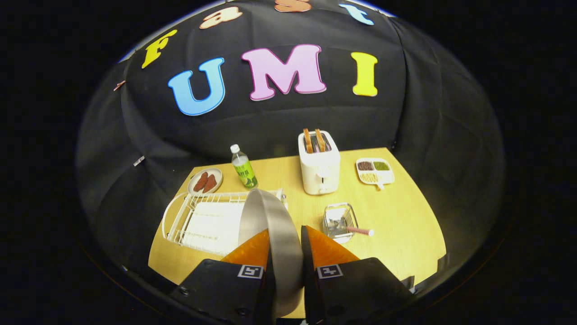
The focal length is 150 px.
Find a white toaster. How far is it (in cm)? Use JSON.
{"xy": [319, 164], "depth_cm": 39.8}
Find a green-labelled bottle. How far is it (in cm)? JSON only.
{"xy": [244, 167], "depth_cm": 47.5}
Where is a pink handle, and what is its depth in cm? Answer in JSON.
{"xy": [359, 231], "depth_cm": 26.6}
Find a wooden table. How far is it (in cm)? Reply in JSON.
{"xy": [401, 212], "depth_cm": 35.8}
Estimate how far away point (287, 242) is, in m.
0.10
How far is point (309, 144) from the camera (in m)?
0.45
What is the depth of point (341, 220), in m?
0.37
